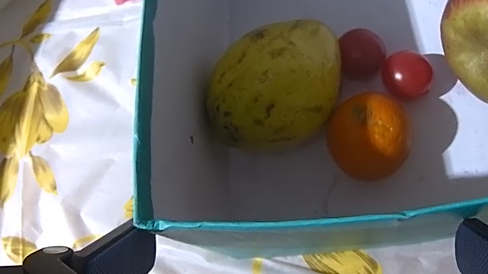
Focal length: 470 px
<question>If the image is turned a quarter turn clockwise, does the yellow-green mango-like fruit at 276,83 end up higher or lower than the orange fruit at 366,128?</question>
<answer>Higher</answer>
<question>Scrolling through this picture from its lower end, which of the yellow-green mango-like fruit at 276,83 or the orange fruit at 366,128 do you come across first?</question>
<answer>The orange fruit</answer>
